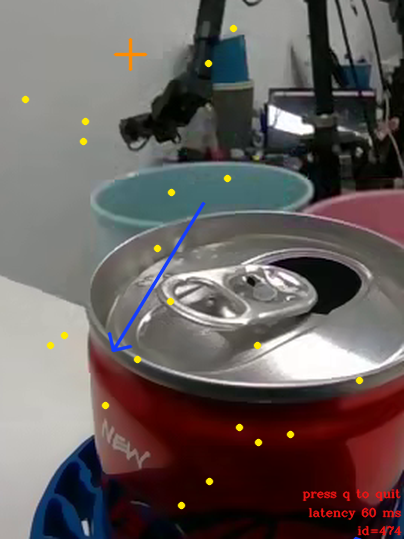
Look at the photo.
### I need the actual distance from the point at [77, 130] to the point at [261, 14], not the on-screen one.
around 1.02 meters

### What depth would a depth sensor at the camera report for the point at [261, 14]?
around 2.33 meters

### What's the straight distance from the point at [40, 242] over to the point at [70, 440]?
around 1.31 meters

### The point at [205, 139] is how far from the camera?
around 2.05 meters

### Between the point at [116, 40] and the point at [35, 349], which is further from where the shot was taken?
the point at [116, 40]

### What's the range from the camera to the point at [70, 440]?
around 0.54 meters

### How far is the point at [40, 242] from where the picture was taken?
around 1.77 meters

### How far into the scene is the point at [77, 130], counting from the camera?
around 1.79 meters

